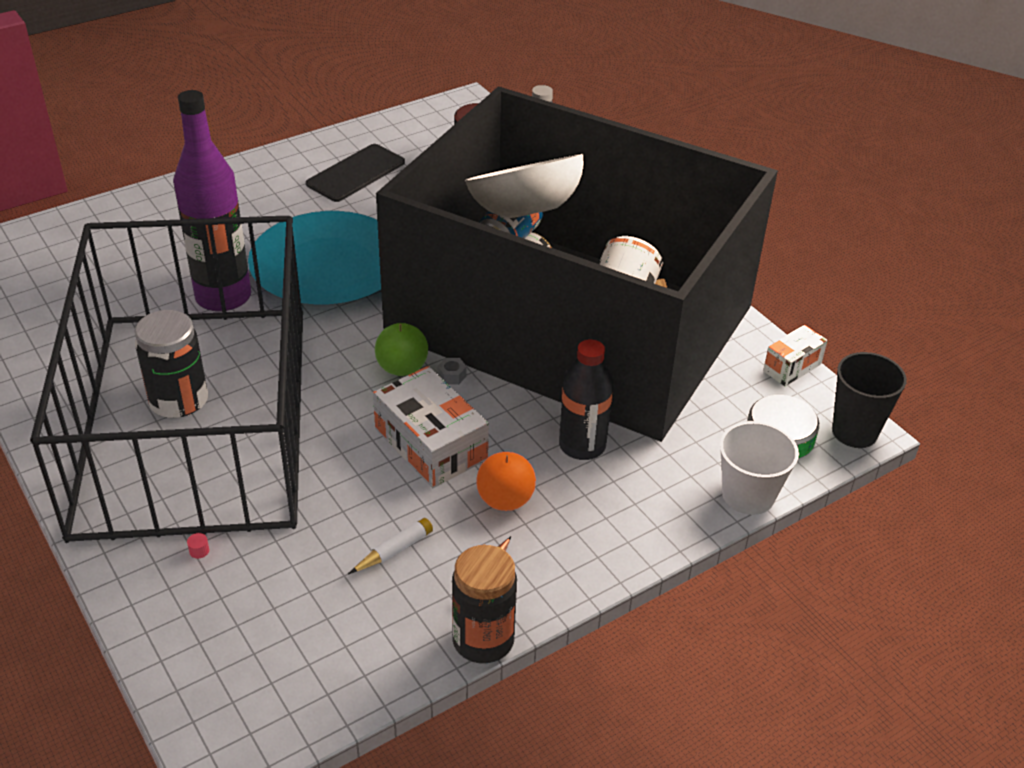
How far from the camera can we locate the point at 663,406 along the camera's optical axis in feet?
4.830

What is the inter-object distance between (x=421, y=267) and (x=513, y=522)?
344 millimetres

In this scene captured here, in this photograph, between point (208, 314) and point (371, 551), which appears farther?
point (208, 314)

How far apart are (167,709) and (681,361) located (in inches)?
26.65

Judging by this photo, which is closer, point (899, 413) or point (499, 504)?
point (499, 504)

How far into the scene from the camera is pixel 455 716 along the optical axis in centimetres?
224.6

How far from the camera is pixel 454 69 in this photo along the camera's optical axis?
157.07 inches

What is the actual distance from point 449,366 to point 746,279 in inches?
15.77

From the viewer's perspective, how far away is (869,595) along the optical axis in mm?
2473

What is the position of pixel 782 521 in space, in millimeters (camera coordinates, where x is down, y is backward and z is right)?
(158, -1436, 311)

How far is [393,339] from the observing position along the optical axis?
154.6cm

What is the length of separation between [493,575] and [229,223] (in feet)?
2.030

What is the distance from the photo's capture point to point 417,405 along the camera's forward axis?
1.455 m

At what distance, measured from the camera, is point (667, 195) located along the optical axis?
5.412 feet

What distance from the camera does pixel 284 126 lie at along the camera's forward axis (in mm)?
3709

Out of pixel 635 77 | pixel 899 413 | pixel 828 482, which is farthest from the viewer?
pixel 635 77

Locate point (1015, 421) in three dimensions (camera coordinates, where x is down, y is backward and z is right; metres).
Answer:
(0.086, -2.854, 1.150)
